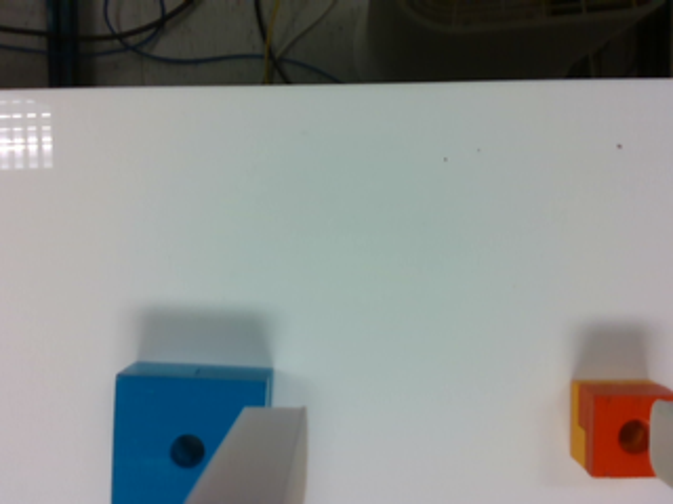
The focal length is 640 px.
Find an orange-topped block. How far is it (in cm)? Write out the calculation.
Pixel: (610, 410)
Edge pixels: (622, 381), (622, 477)
Span in the image = 477 - 381 = 96 px
Physical span ~ 4.5 cm
Distance from the camera = focal length * physical span / span in the image = 640 * 4.5 / 96 = 30.0 cm
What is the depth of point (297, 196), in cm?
32.7
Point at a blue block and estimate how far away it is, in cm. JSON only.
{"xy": [175, 410], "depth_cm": 30.4}
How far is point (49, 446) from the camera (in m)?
0.33
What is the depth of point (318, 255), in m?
0.33
